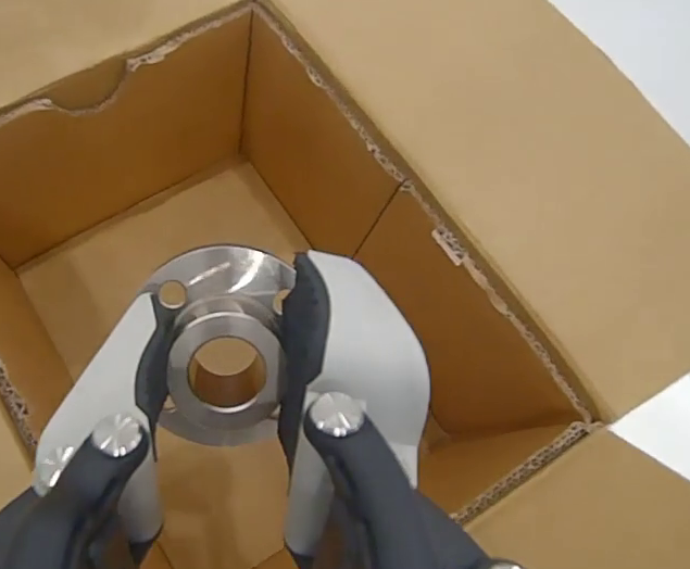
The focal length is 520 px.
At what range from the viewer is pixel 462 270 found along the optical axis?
0.29 metres

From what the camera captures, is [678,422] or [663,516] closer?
[663,516]

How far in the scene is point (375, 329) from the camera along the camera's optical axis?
107 mm

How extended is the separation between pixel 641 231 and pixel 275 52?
0.23m

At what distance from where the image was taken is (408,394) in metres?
0.10

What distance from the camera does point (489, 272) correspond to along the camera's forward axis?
0.28 metres

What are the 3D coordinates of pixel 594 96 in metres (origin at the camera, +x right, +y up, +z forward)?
(0.129, 0.098, 0.300)

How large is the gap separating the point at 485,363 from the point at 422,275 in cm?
6.2

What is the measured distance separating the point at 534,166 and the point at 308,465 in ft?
0.79

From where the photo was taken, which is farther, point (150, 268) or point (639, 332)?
point (150, 268)

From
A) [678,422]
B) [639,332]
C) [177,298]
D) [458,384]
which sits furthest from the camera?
[678,422]

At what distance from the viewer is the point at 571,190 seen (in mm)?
285

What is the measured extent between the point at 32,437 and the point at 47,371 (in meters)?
0.10

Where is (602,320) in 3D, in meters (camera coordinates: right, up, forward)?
(0.120, -0.018, 0.269)

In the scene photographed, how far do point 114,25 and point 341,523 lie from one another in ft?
1.02

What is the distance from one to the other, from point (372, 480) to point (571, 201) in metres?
0.24

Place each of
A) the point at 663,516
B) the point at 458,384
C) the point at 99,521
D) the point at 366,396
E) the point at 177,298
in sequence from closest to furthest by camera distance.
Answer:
the point at 99,521 < the point at 366,396 < the point at 177,298 < the point at 663,516 < the point at 458,384

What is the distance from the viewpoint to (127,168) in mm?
364

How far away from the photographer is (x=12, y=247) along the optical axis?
34.9 centimetres

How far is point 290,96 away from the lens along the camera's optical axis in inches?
13.22

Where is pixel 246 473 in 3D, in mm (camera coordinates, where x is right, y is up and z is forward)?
(-72, -138, 361)

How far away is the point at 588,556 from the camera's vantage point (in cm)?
21.7
